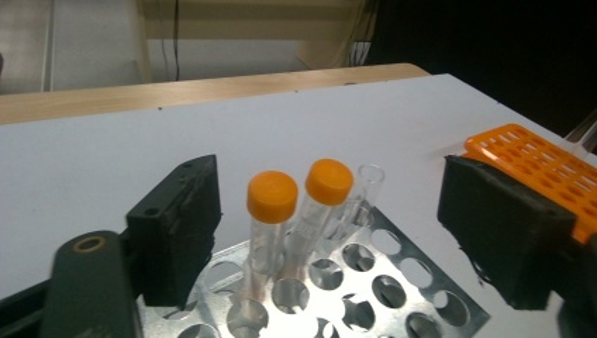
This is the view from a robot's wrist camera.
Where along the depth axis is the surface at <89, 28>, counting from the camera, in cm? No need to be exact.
Roughly 221 cm from the viewpoint.
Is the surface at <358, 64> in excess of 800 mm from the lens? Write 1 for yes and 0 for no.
1
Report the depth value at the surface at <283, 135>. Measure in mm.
380 mm from the camera.
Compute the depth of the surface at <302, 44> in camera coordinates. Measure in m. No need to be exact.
Looks like 2.30 m.
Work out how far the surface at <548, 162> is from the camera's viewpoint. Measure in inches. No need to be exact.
Close to 14 in.
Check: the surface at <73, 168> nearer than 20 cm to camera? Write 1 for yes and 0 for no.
0
